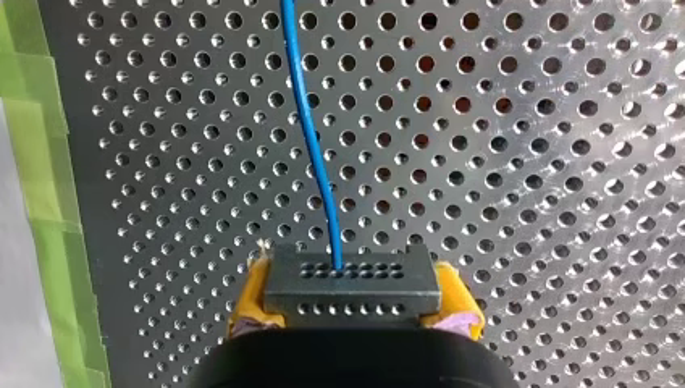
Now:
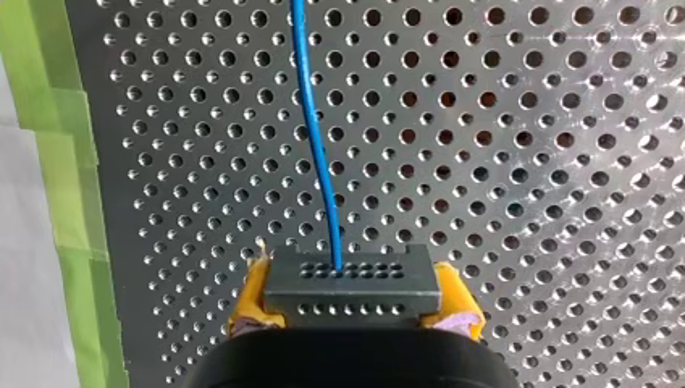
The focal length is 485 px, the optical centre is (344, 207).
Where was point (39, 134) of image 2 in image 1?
[6, 102]
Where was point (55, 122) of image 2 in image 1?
[22, 88]
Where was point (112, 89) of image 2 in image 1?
[79, 54]
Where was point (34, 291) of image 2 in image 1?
[9, 265]
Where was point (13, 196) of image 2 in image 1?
out of view
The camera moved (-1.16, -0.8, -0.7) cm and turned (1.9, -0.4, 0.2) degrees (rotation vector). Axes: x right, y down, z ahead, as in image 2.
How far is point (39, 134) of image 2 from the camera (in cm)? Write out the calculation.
Same point in image 1: (6, 102)
Lens distortion: small
With the camera's turn undone = (6, 102) rotated by (-1.9, 0.4, -0.2) degrees = (13, 120)
Disparity in x = 13 − 39 = -26 px
Pixels from centre = 13 − 344 = -331 px
Depth = (focal length × move right − pixels from centre × move ahead) / disparity = (485 × (-1.16) − (-331) × (-0.7)) / (-26) = (-562.6 − 231.7) / (-26) = -794.3 / (-26) = 30.5 cm
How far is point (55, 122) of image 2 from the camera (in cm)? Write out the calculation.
Same point in image 1: (22, 88)
Lens distortion: small
With the camera's turn undone = (22, 88) rotated by (-1.9, 0.4, -0.2) degrees = (29, 107)
Disparity in x = 29 − 55 = -26 px
Pixels from centre = 29 − 344 = -315 px
Depth = (focal length × move right − pixels from centre × move ahead) / disparity = (485 × (-1.16) − (-315) × (-0.7)) / (-26) = (-562.6 − 220.5) / (-26) = -783.1 / (-26) = 30.1 cm
